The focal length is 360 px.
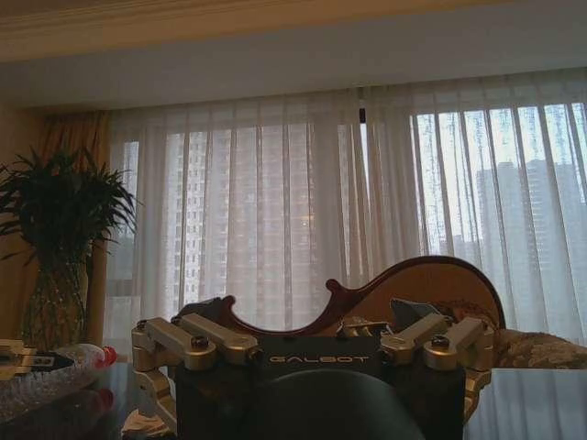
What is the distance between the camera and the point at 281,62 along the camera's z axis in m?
2.03

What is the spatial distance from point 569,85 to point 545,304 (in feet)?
4.71

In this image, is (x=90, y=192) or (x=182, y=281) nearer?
(x=90, y=192)

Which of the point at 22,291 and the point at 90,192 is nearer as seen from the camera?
the point at 90,192

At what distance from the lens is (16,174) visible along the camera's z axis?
191.1cm

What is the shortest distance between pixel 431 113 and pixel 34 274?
298.4 cm

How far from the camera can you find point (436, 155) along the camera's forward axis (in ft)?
7.92

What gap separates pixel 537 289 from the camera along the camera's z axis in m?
2.14

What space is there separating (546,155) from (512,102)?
417 mm

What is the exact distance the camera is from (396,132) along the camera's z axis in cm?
248.9

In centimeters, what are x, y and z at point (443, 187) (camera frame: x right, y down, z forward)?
(101.4, -23.0, 236.6)

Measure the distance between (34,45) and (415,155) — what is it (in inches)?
92.90

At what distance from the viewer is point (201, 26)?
1804 mm

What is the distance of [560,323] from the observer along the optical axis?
6.847 ft

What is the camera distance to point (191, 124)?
270.0 cm

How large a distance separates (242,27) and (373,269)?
1.60 metres

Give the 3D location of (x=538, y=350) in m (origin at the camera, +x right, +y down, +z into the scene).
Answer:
(0.817, 0.423, 1.168)

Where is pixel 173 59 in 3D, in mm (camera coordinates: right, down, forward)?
(-643, -905, 1976)

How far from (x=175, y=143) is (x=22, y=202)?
1.11 m

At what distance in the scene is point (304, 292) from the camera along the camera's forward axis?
2.37 meters

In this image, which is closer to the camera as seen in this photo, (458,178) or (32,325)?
(32,325)
